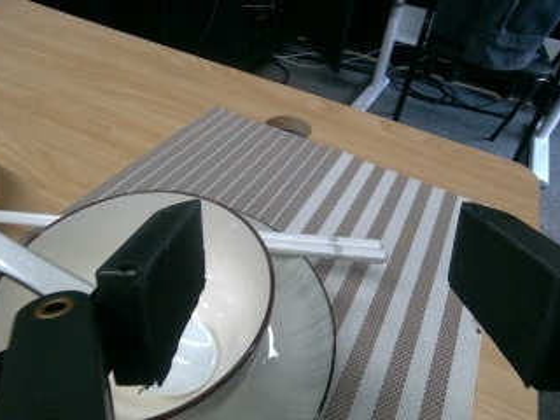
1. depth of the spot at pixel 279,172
342 millimetres
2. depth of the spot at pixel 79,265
187 millimetres
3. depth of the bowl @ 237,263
188 millimetres
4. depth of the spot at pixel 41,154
334 millimetres
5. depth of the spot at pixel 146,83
444 millimetres
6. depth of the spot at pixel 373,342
230 millimetres
